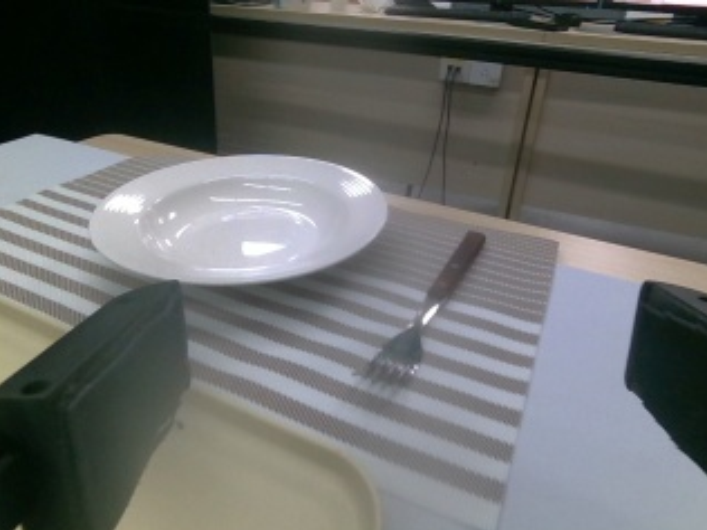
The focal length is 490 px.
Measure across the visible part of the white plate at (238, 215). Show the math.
Physical span ~ 20.4 cm
Edge pixels: (90, 220), (385, 220)
Span in the image = 385 - 90 = 295 px
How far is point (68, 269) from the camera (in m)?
0.341
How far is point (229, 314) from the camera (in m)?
0.305
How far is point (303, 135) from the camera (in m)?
1.651
